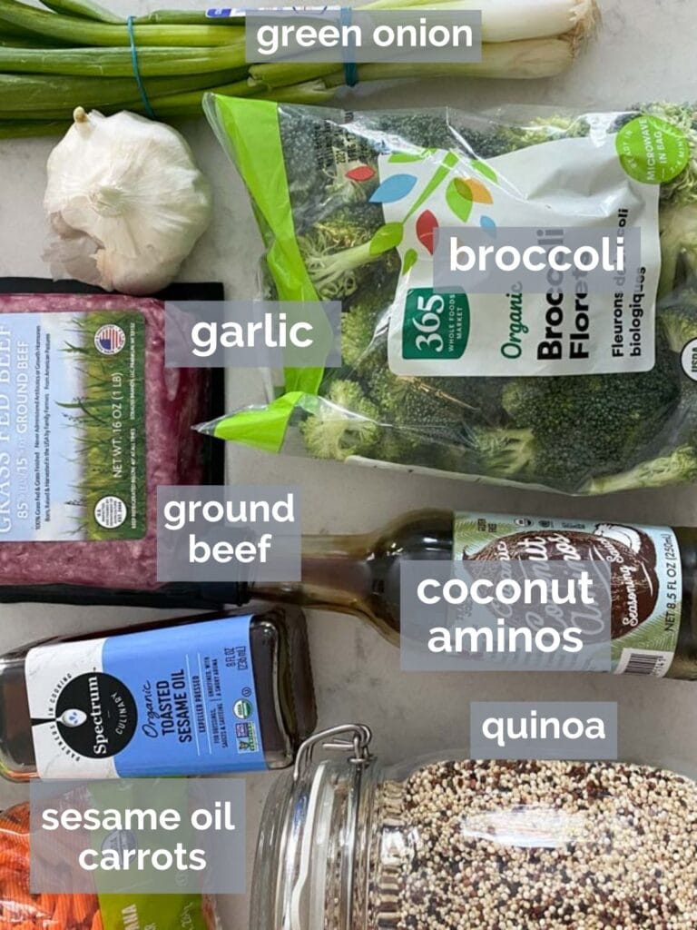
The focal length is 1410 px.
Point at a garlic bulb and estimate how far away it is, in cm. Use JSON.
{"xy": [123, 202], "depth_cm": 46.0}
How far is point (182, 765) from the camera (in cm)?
46.6
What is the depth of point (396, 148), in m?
0.44
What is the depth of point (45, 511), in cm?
46.8
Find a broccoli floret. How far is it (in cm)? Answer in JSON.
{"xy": [593, 419], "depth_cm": 44.3}
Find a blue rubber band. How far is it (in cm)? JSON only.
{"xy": [138, 69], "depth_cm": 47.4}
